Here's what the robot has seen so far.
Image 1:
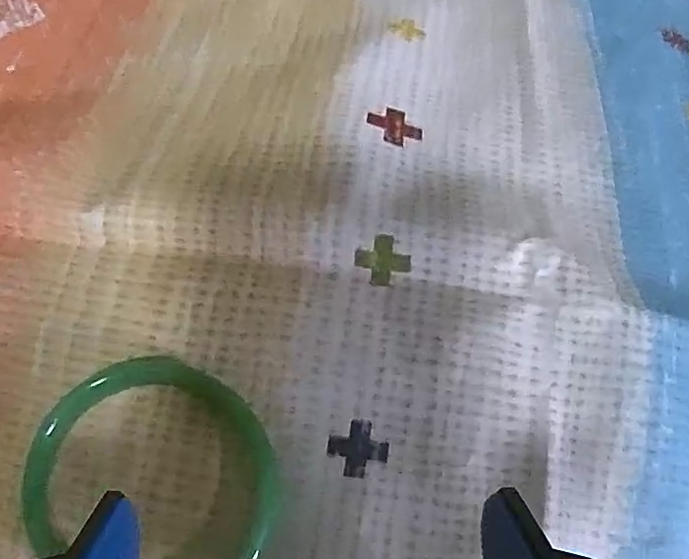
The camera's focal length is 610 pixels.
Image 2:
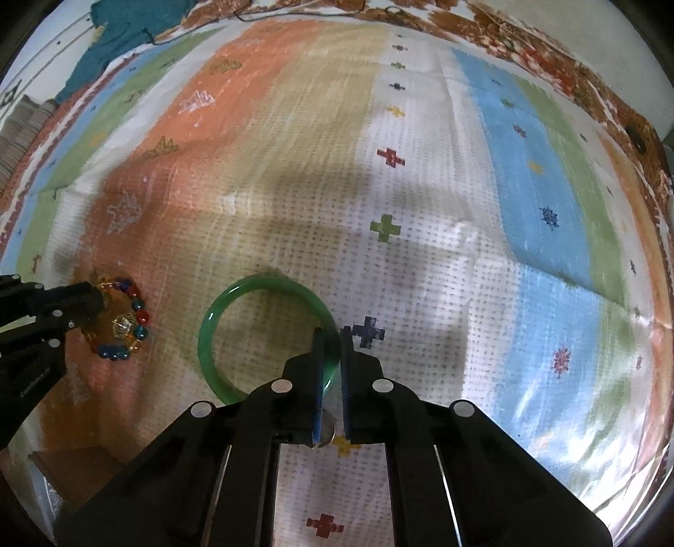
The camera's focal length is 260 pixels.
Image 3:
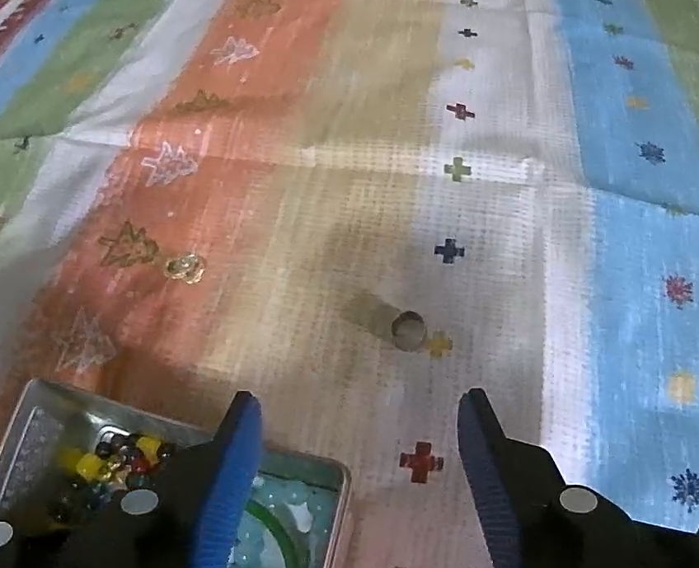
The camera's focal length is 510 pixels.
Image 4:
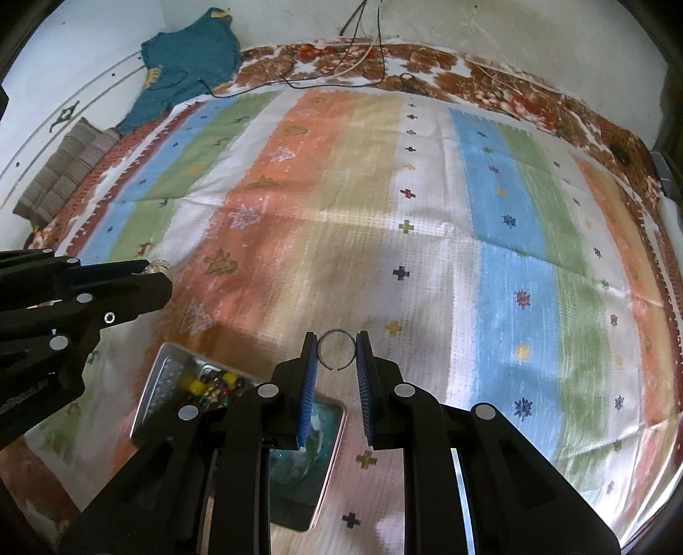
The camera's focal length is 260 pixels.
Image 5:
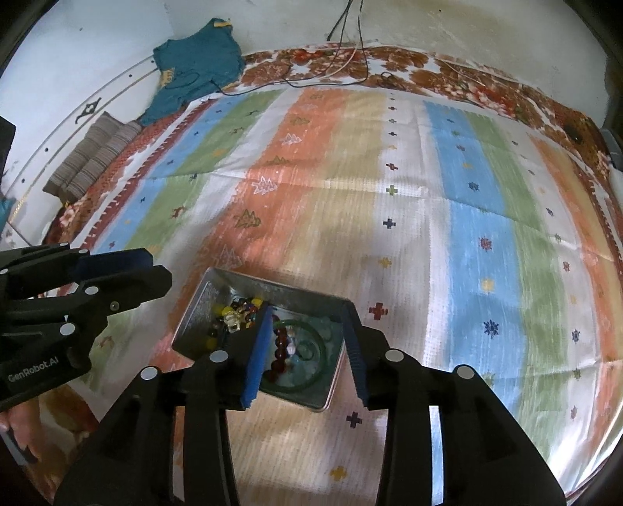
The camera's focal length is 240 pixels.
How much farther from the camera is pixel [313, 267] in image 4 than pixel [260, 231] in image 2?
12.2 centimetres
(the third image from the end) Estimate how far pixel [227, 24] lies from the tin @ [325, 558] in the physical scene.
42.7 centimetres
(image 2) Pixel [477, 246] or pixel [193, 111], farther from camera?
pixel [193, 111]
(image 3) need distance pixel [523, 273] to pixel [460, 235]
4.1 centimetres
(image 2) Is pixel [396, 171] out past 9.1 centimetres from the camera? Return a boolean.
true
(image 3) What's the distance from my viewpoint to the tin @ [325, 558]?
14.7 centimetres
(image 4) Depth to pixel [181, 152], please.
39.2 centimetres
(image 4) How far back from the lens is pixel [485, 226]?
27.9 centimetres
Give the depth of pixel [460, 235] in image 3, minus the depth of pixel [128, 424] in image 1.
11.9 centimetres
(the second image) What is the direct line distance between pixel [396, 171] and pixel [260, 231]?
9.1 centimetres
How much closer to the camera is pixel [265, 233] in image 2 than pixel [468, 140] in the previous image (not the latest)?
23.9 centimetres
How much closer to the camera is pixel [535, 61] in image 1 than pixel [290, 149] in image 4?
12.5 centimetres
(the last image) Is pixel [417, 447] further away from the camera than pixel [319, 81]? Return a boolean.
false
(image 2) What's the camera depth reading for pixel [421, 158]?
16.0 centimetres
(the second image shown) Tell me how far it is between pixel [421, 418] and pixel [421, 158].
15.9 centimetres
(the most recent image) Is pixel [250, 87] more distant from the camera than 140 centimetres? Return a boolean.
false
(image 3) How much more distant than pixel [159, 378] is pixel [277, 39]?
14.0 centimetres
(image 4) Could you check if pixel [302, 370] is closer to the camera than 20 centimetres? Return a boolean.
true
